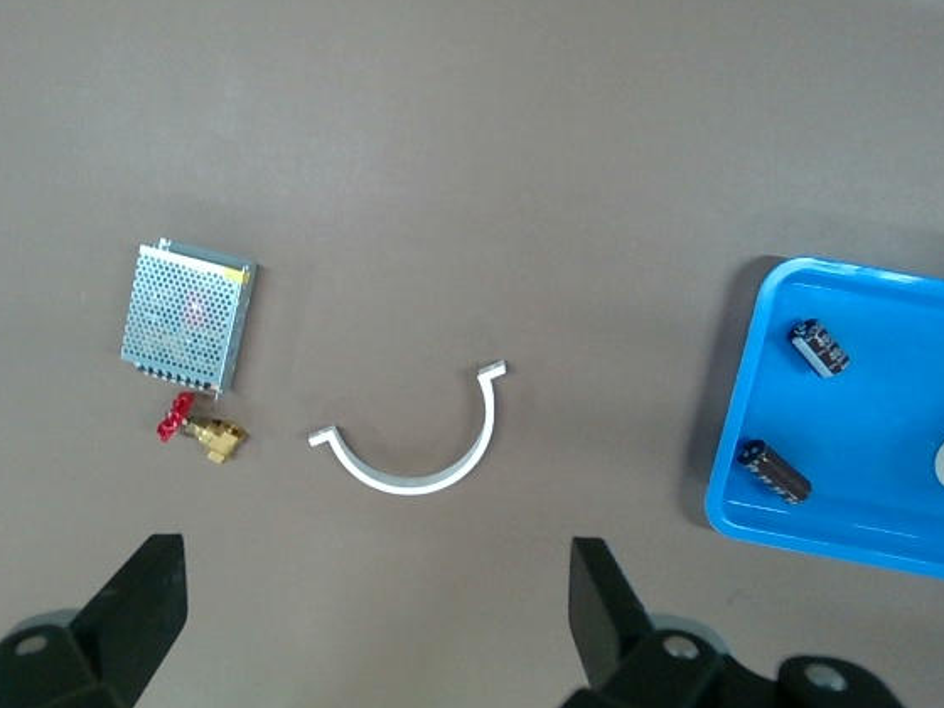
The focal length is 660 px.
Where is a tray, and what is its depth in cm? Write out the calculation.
Position in the image: (863, 432)
Edge pixels: (825, 554), (879, 269)
Apparent span = sqrt((879 - 825)^2 + (554 - 269)^2) = 290 px
Physical span ≈ 26.1 cm
Depth = focal length * physical span / apparent span = 660 * 26.1 / 290 = 59.4 cm
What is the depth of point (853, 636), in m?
0.63
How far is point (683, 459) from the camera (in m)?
0.62
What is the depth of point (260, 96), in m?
0.60
